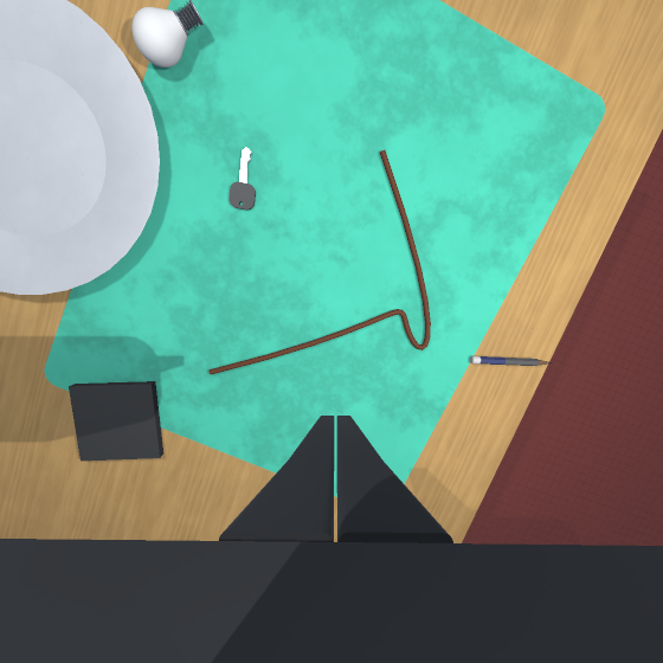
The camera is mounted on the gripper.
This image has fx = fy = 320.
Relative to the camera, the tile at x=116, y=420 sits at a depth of 32.4 centimeters.
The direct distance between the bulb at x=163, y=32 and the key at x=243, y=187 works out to 12.1 centimeters.
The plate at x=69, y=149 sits 28.6 centimeters from the camera.
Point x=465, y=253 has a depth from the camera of 31.8 centimeters.
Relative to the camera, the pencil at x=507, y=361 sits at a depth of 33.1 centimeters.
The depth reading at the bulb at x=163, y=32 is 24.9 centimeters.
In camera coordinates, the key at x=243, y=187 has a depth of 29.7 centimeters.
